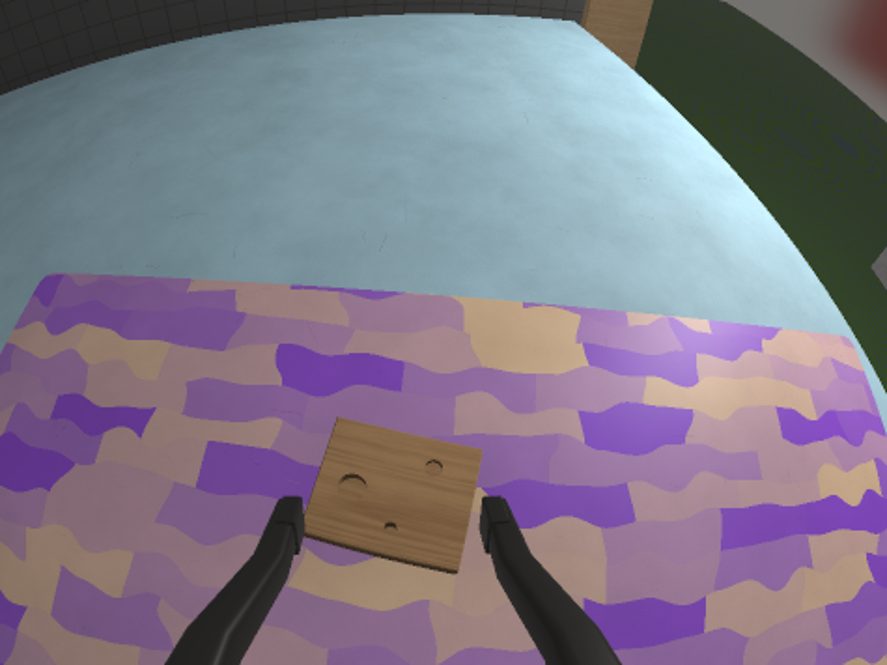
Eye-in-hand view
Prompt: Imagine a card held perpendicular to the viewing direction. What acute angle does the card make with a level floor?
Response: approximately 36°

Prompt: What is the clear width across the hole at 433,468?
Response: approximately 0.7 cm

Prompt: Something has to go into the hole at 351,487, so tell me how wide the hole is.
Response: approximately 1.2 cm

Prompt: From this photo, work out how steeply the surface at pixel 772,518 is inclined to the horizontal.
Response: approximately 0°

